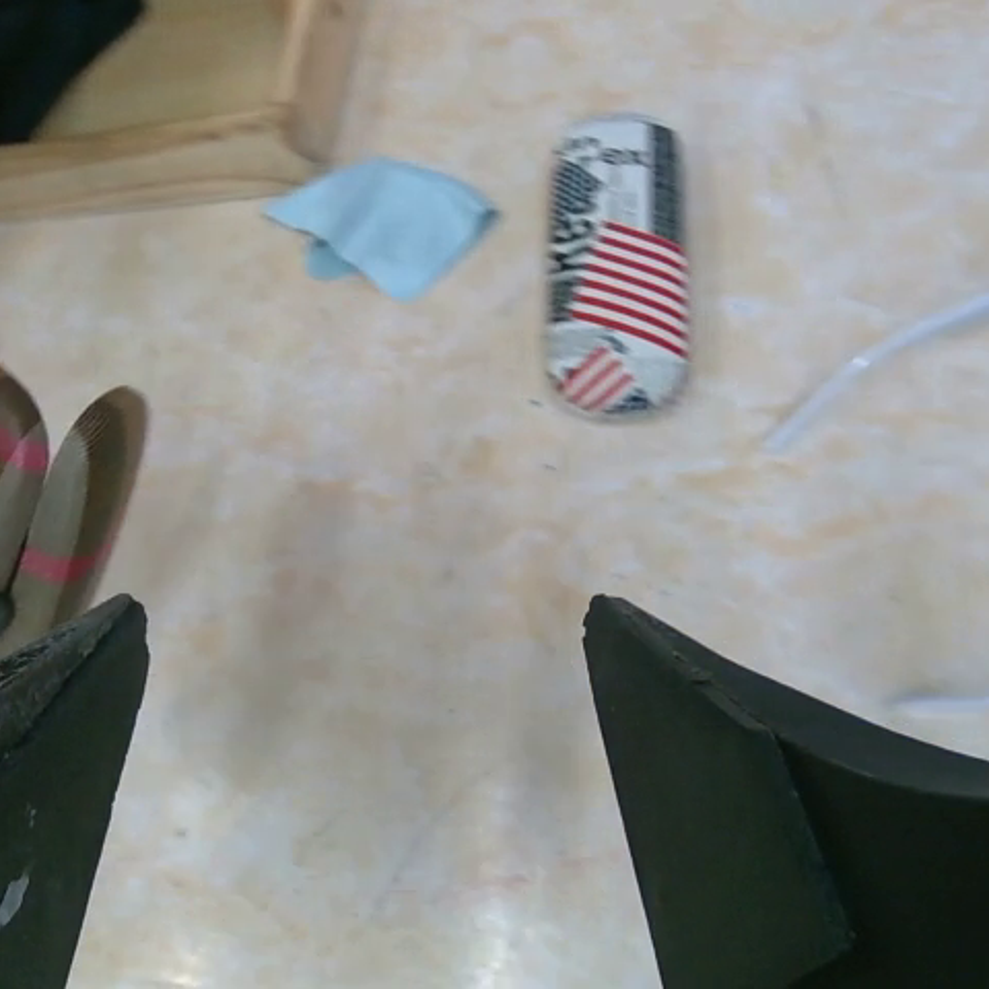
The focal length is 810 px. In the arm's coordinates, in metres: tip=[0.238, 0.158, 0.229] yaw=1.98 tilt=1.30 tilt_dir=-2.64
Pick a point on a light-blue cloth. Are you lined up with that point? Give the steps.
Light-blue cloth: at (394, 221)
Going straight down, the gripper lands at: (536, 746)
Offset right in the picture ≈ -0.054 m
Offset up in the picture ≈ 0.276 m
Picture right, in the arm's axes = (cos(yaw), sin(yaw)) = (cos(1.98), sin(1.98)) = (-0.398, 0.917)
Picture up, in the arm's axes = (-sin(yaw), cos(yaw)) = (-0.917, -0.398)
Move = offset right * picture right + offset up * picture up = -0.054 * (-0.398, 0.917) + 0.276 * (-0.917, -0.398) = (-0.232, -0.159) m
Target = tip + move = (0.238, 0.158) + (-0.232, -0.159) = (0.006, -0.001) m
Length of the move = sqrt((-0.232)^2 + (-0.159)^2) = 0.281 m
Lined up (within 0.02 m)? 0.281 >= 0.02, so no
